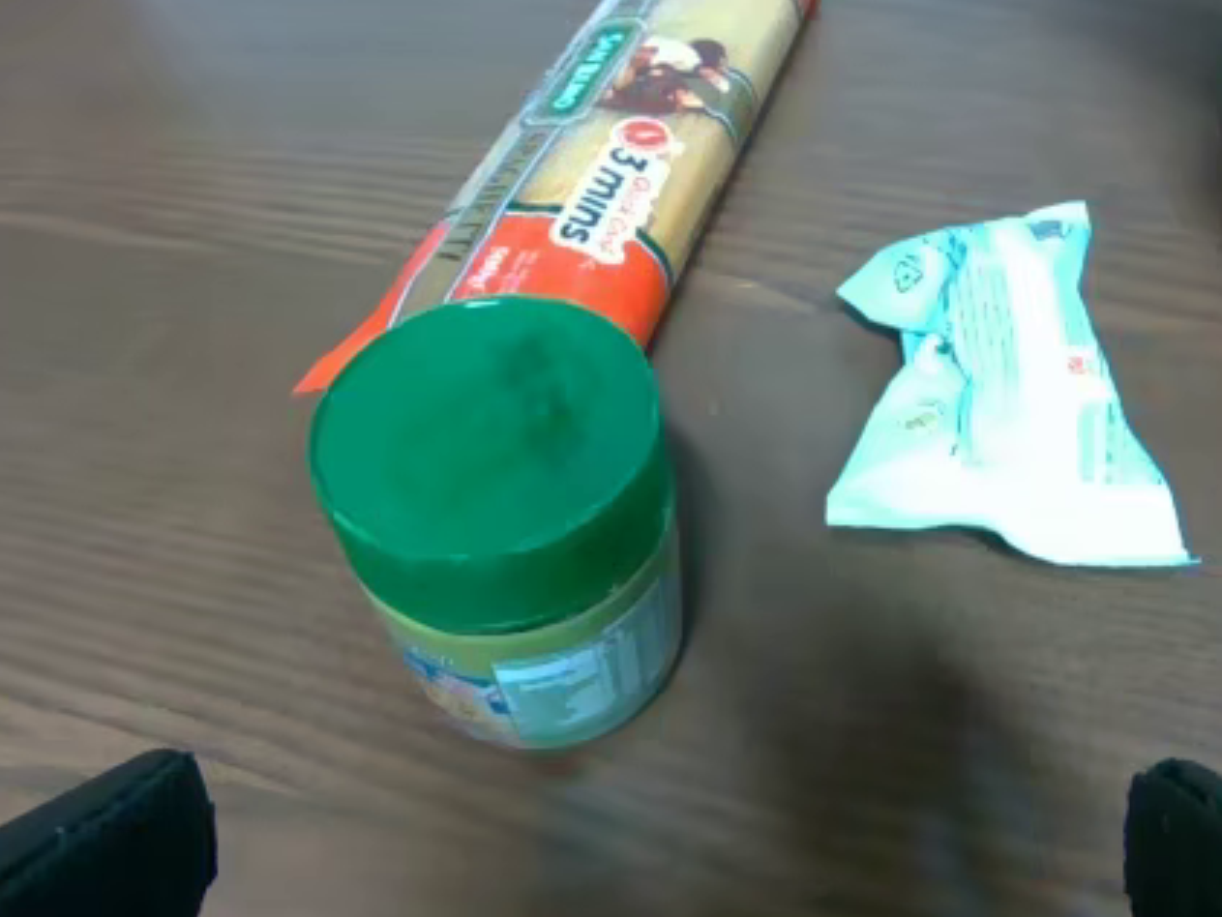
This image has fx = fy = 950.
Of the green-lidded jar at x=489, y=430 or the light blue packet at x=997, y=448, which would a left-moving sweep hit last?

the green-lidded jar

Would pushing the light blue packet at x=997, y=448 to the right, as seen from the camera, move it toward the green-lidded jar at x=489, y=430?

no

